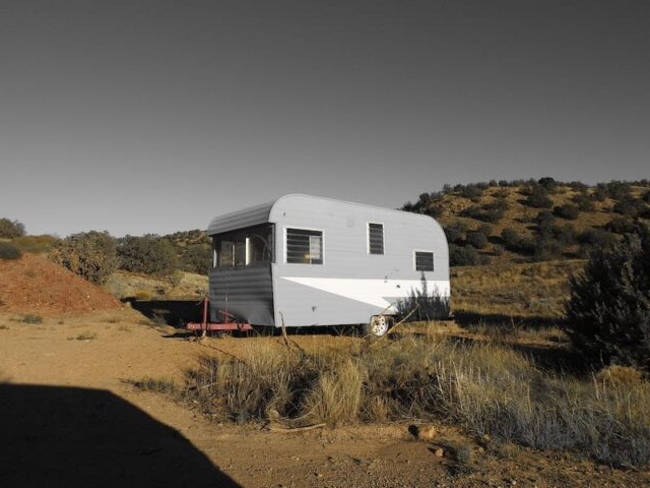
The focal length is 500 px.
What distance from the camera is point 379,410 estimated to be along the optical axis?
5.27m

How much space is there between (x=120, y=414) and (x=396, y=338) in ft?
19.7

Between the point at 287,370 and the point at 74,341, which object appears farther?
the point at 74,341

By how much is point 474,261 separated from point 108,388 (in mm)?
33936

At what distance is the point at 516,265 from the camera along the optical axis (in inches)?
1293

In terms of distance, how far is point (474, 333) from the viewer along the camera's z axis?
12149mm

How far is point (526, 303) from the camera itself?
19.7 m

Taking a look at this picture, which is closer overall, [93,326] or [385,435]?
[385,435]

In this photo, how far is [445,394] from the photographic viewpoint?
5.39m

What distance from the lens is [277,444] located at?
4.60 meters

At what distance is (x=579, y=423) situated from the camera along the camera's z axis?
4537 mm

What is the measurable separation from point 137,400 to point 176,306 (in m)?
13.2

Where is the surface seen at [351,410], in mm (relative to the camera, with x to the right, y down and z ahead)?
(285, 1756, 5253)

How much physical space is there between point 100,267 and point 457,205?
37.9m

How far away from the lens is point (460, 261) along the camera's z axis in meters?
38.1

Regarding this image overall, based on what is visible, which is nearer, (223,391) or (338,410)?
(338,410)

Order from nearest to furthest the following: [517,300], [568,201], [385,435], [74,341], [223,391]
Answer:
[385,435] → [223,391] → [74,341] → [517,300] → [568,201]

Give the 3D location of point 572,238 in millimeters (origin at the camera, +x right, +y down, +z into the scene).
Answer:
(18876, -422, 37859)

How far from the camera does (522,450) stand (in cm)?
424

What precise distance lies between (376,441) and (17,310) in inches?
572

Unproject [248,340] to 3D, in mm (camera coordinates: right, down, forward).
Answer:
(-1558, 1953, 10116)

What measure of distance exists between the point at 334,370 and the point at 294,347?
2953mm

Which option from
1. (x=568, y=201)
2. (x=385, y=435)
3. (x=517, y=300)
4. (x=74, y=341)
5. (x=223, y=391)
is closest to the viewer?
(x=385, y=435)
